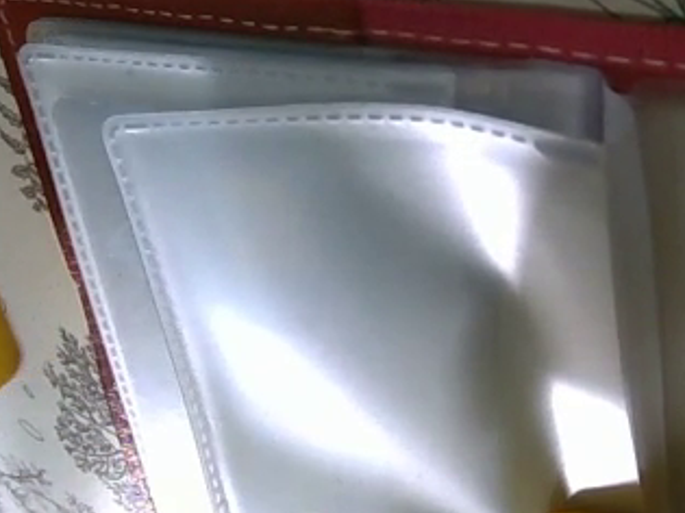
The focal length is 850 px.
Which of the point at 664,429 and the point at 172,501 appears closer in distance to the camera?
the point at 664,429

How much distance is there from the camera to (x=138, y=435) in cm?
14.6

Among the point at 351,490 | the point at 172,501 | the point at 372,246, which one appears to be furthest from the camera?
the point at 172,501

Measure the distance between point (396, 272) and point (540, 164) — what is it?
21mm

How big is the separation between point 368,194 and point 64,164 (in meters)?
0.054

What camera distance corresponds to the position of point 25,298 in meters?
0.161

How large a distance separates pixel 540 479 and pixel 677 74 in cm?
4.6

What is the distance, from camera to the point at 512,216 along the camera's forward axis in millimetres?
75

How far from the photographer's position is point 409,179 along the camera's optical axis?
0.080m

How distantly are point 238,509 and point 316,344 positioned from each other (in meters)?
0.043

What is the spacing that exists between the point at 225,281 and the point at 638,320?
0.168 feet

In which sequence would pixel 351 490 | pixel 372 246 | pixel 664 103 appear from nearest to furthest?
1. pixel 664 103
2. pixel 372 246
3. pixel 351 490

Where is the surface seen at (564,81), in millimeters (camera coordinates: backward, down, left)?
(-69, -14, -18)

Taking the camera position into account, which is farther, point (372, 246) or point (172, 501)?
point (172, 501)

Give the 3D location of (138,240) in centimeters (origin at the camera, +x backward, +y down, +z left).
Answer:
(-11.4, -0.2, 2.6)

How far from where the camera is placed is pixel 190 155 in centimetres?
9.9

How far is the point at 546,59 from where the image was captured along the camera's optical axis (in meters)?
0.070

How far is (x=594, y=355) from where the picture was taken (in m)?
0.077

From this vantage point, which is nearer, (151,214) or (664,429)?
(664,429)

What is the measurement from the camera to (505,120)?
0.071m

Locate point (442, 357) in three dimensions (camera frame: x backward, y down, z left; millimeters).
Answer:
(-88, 10, -11)

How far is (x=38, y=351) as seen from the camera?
169 millimetres

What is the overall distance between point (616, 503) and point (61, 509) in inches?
6.03
